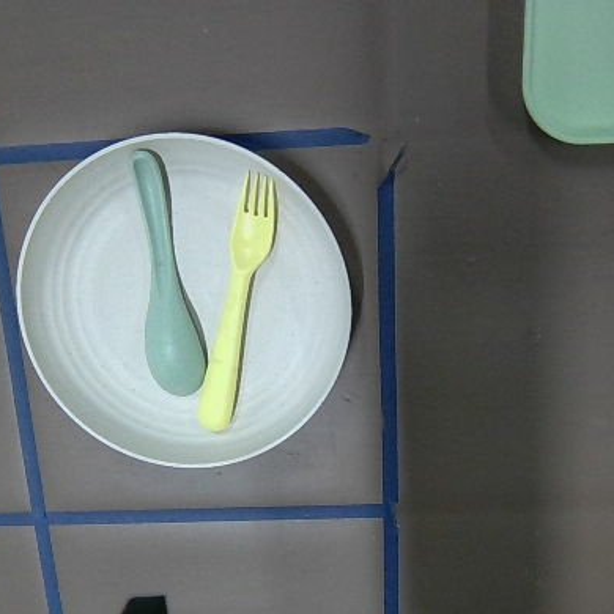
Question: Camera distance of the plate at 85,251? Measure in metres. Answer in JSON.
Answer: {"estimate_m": 0.449}

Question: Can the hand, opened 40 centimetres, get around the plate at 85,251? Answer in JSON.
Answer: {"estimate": true}

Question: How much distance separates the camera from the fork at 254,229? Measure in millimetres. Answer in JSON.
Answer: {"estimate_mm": 434}

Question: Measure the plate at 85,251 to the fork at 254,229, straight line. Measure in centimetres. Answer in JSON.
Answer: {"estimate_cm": 10.6}

